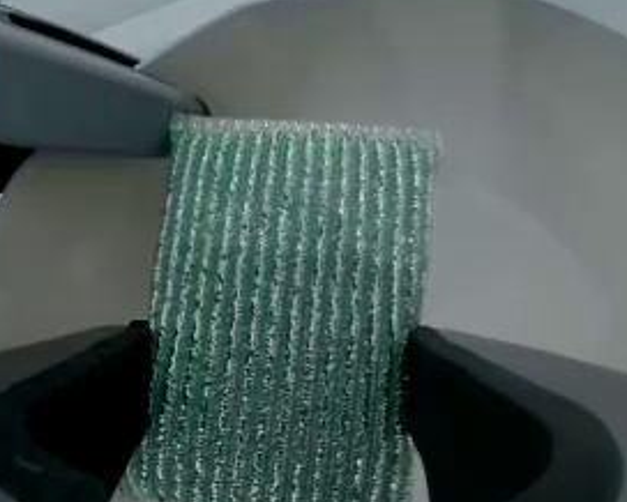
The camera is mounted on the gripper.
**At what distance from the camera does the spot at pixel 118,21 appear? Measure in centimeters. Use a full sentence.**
The spot at pixel 118,21 sits 35.4cm from the camera.

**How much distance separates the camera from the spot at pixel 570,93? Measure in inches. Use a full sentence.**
From the lens, the spot at pixel 570,93 is about 5.3in away.

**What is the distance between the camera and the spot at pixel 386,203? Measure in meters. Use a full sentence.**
The estimated depth of the spot at pixel 386,203 from the camera is 0.091m.

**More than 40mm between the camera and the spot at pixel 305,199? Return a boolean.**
true

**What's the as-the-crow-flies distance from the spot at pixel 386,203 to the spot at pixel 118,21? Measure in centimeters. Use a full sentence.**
The distance separating the spot at pixel 386,203 and the spot at pixel 118,21 is roughly 48.2cm.

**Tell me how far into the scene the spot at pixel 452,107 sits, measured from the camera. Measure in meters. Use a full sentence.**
From the lens, the spot at pixel 452,107 is about 0.163m away.

